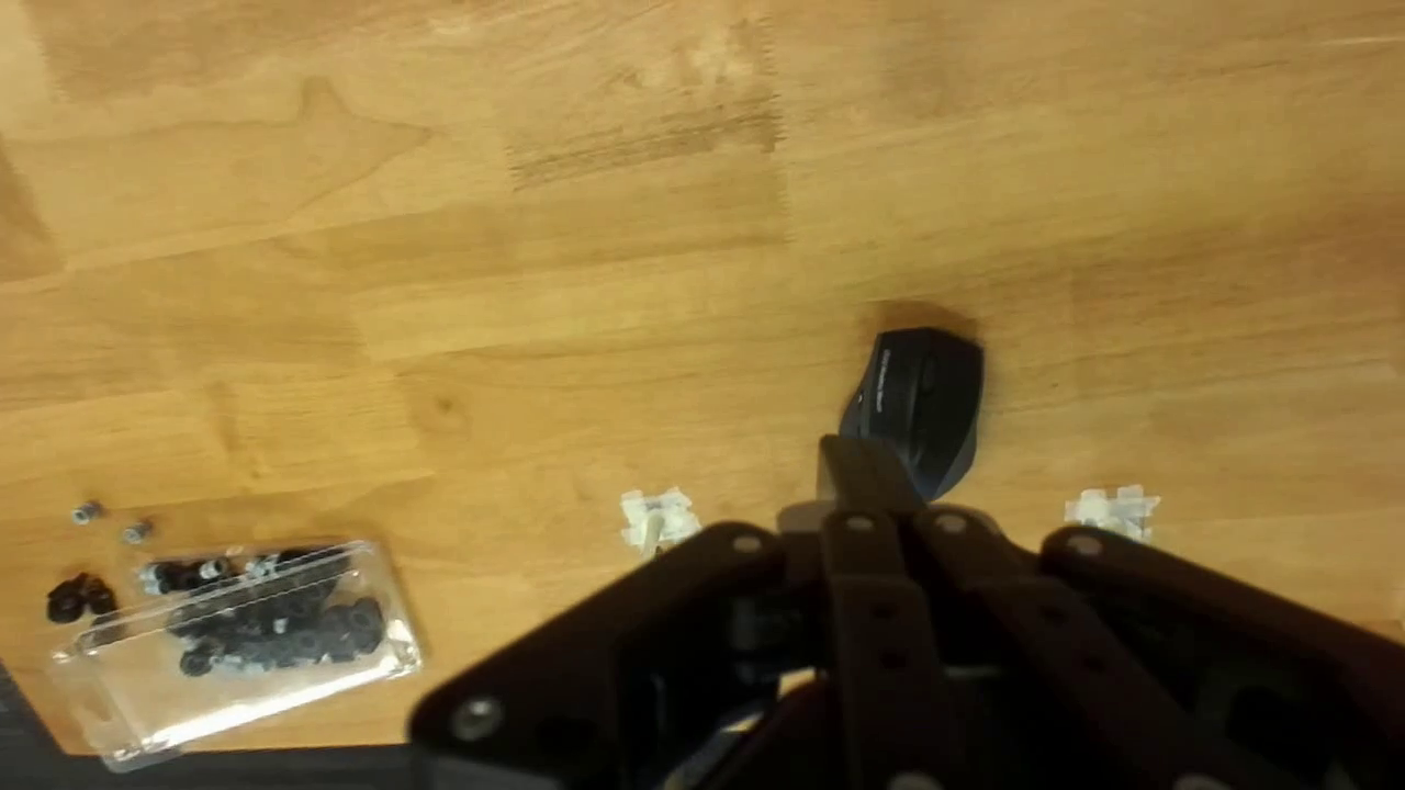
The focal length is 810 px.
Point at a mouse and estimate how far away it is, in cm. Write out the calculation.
Pixel: (928, 384)
Opposite edges: (860, 381), (976, 431)
Apparent span = √((976 - 860)² + (431 - 381)²) = 126 px
Real span ≈ 6.2 cm
Distance from the camera = focal length × real span / apparent span = 810 × 6.2 / 126 = 39.9 cm
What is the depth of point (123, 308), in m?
0.46
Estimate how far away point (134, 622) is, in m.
0.55
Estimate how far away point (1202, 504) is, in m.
0.43
